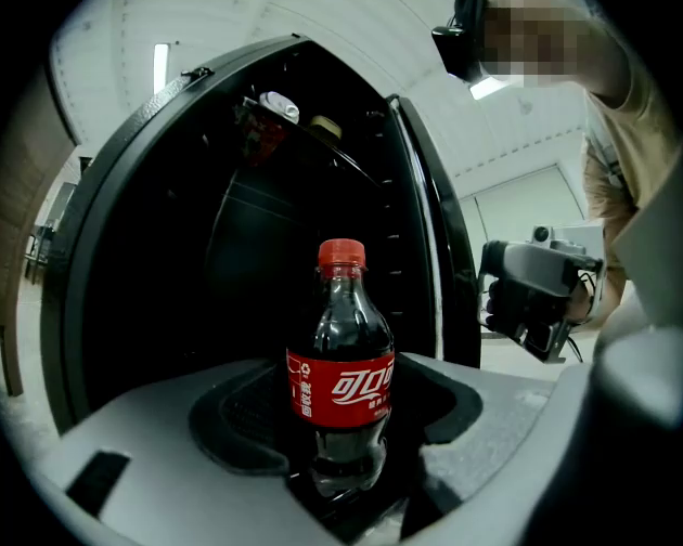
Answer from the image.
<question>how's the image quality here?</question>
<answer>It's a fisheye view with dark corners and strong distortion, with the bottle reasonably sharp but the cabinet interior very dark.</answer>
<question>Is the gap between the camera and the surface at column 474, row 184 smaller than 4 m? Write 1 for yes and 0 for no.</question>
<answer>1</answer>
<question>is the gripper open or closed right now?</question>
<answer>It looks partly open, with its dark jaw pads apart on either side of the bottle.</answer>
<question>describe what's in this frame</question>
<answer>A wrist or gripper camera sees a red-capped Coca-Cola bottle between the gripper jaws in front of an open black fridge-like cabinet, with a person on the right holding another device.</answer>
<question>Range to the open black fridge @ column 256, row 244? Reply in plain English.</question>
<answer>That's 0.365 m.</answer>
